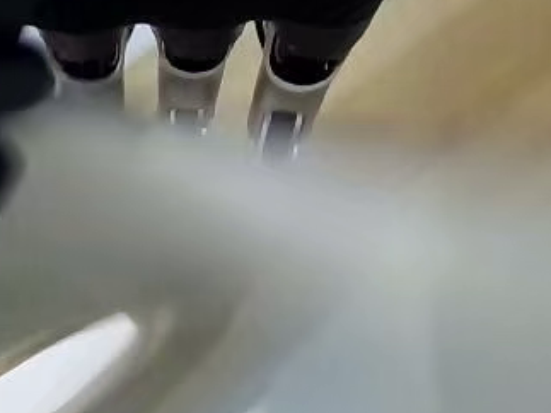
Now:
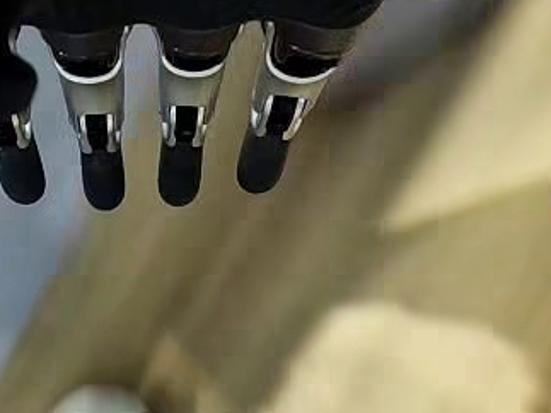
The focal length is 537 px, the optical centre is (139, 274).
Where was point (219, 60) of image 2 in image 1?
on the gripper
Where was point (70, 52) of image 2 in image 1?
on the gripper
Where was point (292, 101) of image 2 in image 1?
on the gripper
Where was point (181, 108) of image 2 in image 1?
on the gripper
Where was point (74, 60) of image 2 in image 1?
on the gripper
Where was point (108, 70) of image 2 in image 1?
on the gripper
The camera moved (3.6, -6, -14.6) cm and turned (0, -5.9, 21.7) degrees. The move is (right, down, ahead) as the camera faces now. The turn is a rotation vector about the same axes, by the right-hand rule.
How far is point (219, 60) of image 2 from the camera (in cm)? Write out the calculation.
Same point in image 1: it moves with the camera, so can't triangulate
Estimated depth ≈ 12.9 cm
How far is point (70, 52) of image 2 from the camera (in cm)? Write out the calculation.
Same point in image 1: it moves with the camera, so can't triangulate
Estimated depth ≈ 12.1 cm
